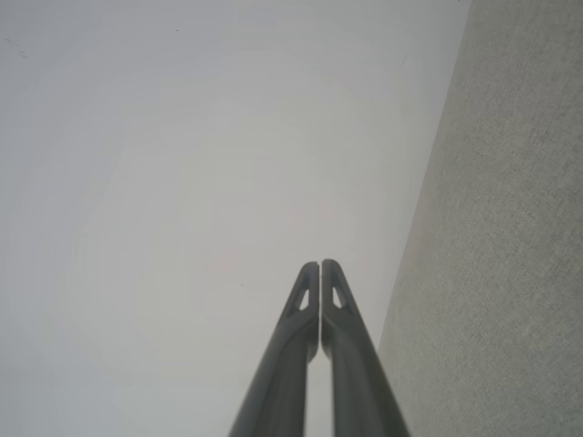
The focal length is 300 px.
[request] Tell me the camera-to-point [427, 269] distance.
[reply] approx. 0.354 m
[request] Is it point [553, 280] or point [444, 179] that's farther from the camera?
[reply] point [444, 179]
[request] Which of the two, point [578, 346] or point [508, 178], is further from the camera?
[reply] point [508, 178]
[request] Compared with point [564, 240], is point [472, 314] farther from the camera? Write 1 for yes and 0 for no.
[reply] 1
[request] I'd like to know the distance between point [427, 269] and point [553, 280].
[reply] approx. 0.204 m
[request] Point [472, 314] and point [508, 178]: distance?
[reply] approx. 0.114 m
